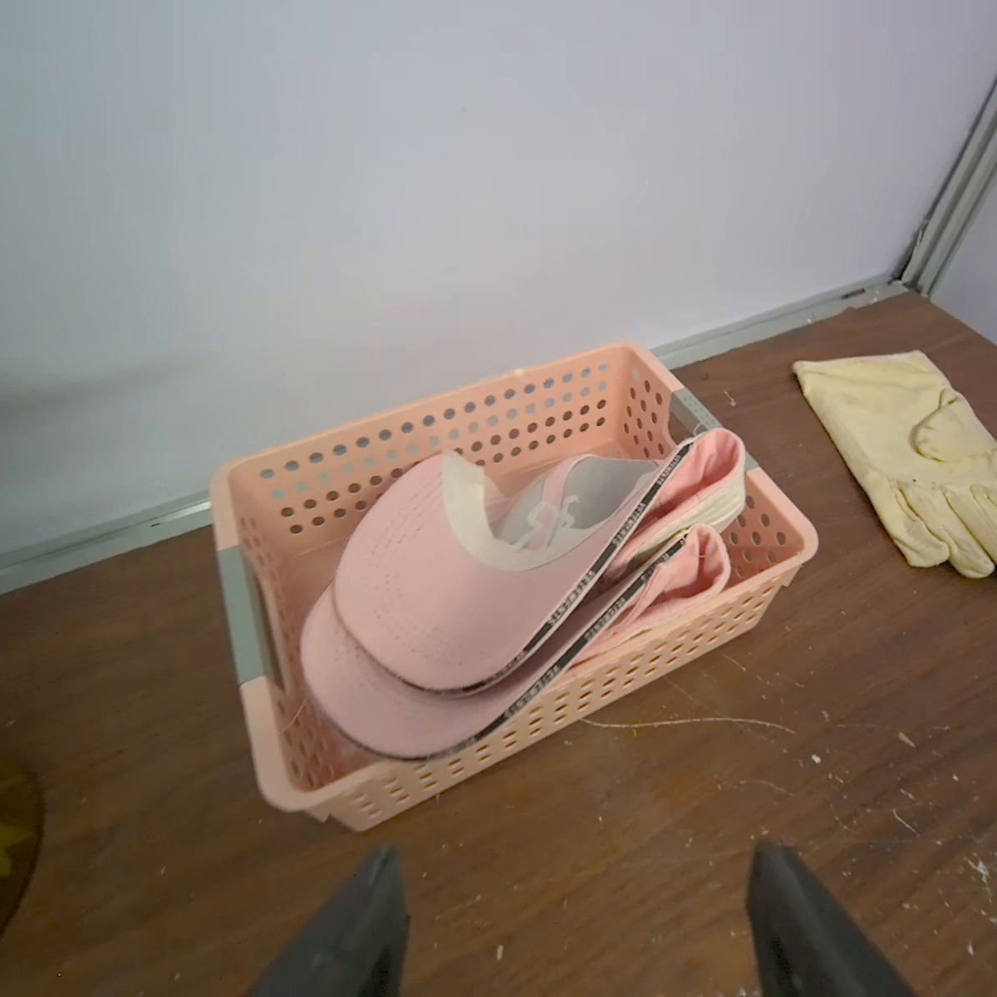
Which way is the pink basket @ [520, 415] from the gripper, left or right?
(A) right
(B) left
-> B
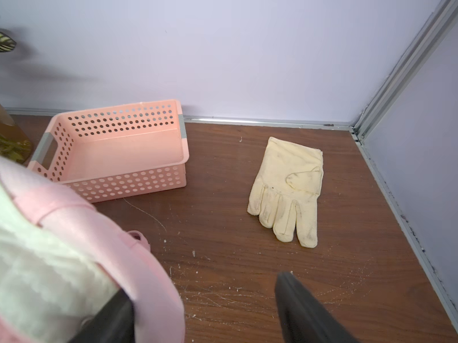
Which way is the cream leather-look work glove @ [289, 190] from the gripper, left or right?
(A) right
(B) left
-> A
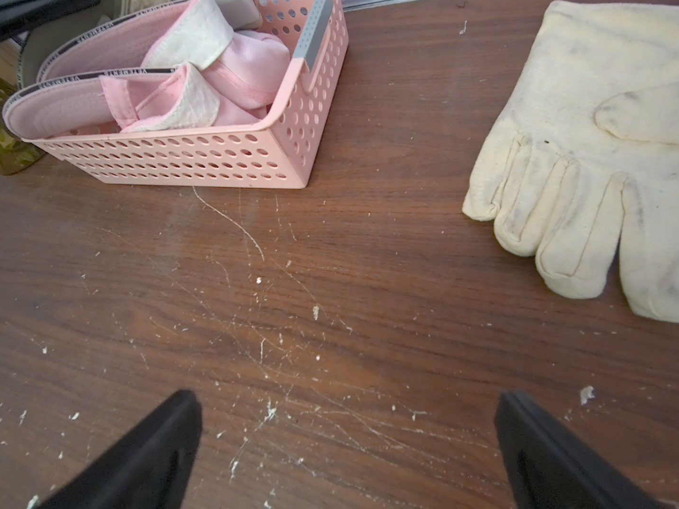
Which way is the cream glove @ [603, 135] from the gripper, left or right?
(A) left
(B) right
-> B
